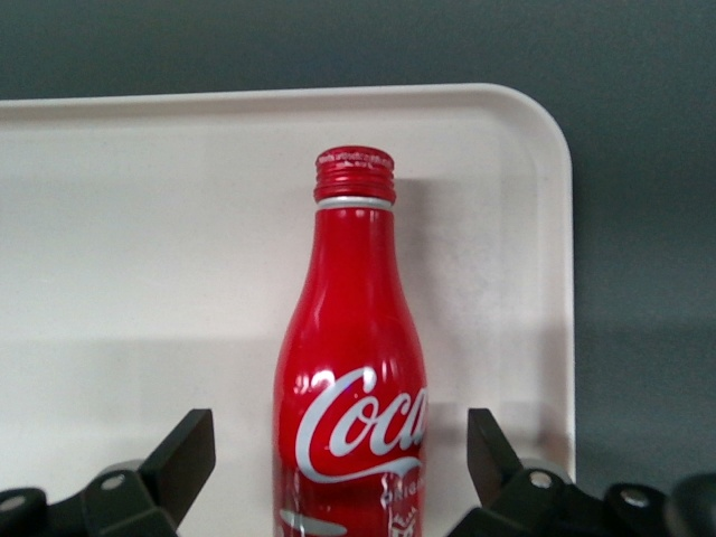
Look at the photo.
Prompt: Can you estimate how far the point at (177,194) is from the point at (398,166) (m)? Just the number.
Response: 0.098

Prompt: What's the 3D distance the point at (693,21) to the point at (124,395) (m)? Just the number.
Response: 0.284

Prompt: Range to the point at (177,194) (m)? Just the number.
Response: 0.189

